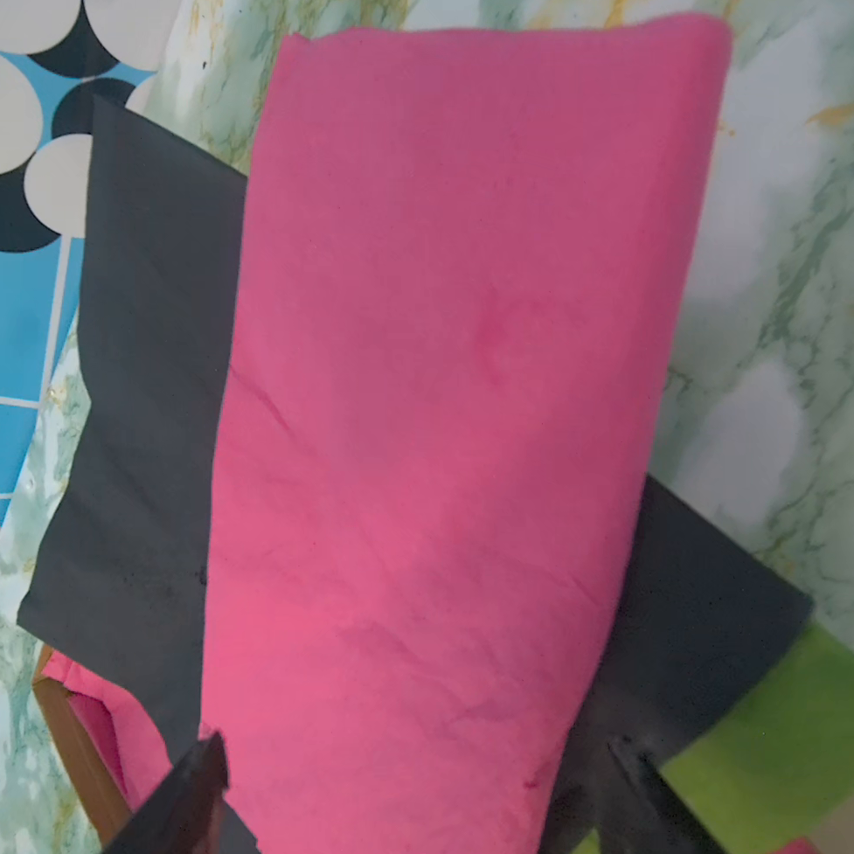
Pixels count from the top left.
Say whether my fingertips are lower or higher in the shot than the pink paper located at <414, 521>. lower
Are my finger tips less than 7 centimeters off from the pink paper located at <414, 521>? yes
